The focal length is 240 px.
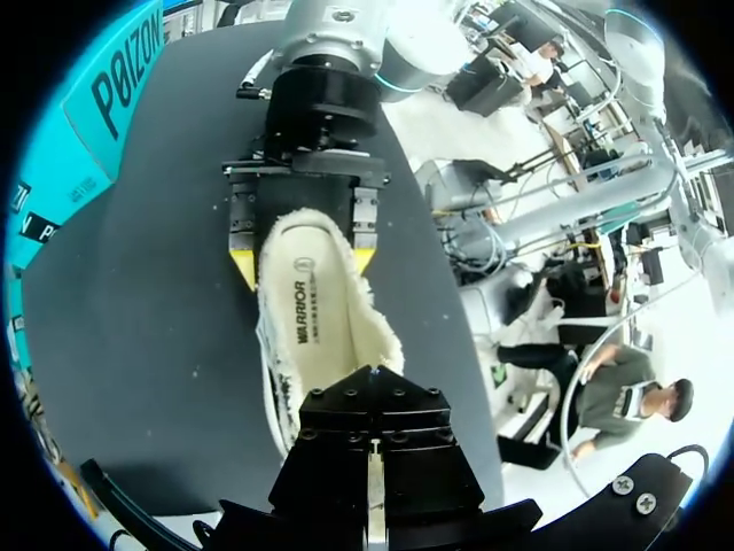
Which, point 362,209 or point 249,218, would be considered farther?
point 362,209

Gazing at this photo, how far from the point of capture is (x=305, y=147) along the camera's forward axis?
0.484ft

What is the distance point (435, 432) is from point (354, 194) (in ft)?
0.589

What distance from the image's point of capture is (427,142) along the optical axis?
136.9cm

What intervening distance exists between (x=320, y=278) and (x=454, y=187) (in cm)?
92.7

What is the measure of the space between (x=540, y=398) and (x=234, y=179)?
221.6cm

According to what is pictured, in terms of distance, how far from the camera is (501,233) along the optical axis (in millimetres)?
931

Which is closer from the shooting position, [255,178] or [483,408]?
[255,178]

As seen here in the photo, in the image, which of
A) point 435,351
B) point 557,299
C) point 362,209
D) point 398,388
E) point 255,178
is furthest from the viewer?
point 557,299

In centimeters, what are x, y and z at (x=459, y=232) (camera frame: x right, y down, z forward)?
(37.7, -22.1, 100.7)

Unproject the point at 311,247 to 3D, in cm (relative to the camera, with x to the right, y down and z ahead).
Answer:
(-5.2, -2.9, 19.7)

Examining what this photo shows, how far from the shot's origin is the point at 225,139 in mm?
201

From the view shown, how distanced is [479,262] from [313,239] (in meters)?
0.969

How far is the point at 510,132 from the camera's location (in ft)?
6.743

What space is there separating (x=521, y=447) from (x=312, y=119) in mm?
1453

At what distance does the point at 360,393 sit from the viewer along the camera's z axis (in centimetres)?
8.4

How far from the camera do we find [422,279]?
28.0 centimetres

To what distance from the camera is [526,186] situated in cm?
180.0

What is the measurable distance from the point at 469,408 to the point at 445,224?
2.731 feet

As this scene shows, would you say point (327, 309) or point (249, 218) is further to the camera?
point (327, 309)

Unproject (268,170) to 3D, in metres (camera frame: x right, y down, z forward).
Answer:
(-0.080, -0.086, 0.160)

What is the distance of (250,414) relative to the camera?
182 millimetres

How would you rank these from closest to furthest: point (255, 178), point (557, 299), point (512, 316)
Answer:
point (255, 178) → point (512, 316) → point (557, 299)
